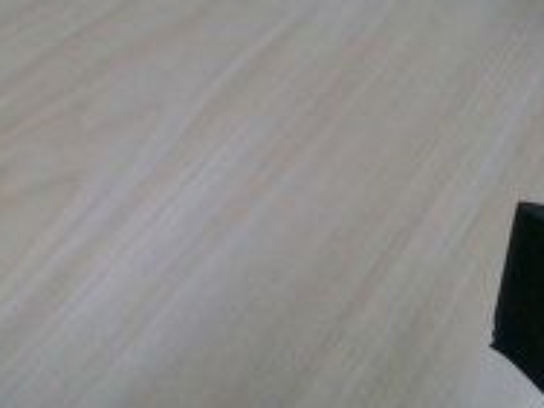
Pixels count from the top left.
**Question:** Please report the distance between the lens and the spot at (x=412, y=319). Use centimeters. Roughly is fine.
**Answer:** Around 16 centimeters.

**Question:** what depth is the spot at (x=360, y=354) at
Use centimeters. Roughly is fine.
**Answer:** Around 15 centimeters.

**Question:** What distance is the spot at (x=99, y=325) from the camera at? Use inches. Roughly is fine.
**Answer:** Around 6 inches.

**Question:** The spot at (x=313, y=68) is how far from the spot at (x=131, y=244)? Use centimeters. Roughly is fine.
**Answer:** Around 10 centimeters.

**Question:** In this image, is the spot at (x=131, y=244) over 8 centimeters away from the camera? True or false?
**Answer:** True.

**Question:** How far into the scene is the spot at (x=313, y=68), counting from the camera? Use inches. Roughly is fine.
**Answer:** Around 9 inches.

